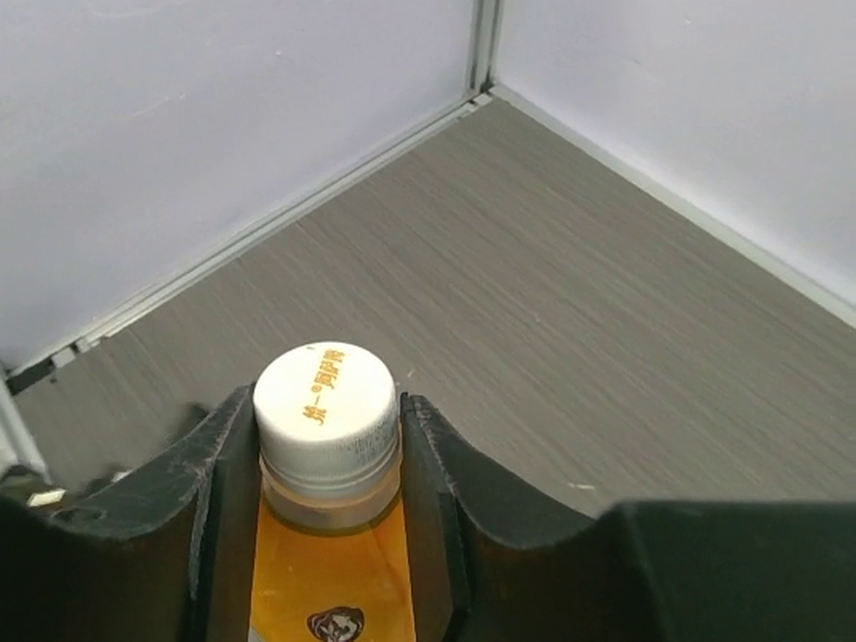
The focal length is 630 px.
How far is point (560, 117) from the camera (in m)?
0.82
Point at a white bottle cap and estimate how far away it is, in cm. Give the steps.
Location: (324, 396)
Edge pixels: (317, 342), (342, 526)
Size in the image = √((342 − 317)² + (526 − 342)²) = 186 px
True size ≈ 3.8 cm
Distance from the camera = focal length × true size ÷ size in the image = 630 × 3.8 ÷ 186 = 12.9 cm
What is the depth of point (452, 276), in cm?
68.3
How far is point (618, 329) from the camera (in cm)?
63.0
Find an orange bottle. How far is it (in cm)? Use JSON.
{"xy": [332, 594], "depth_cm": 13.4}
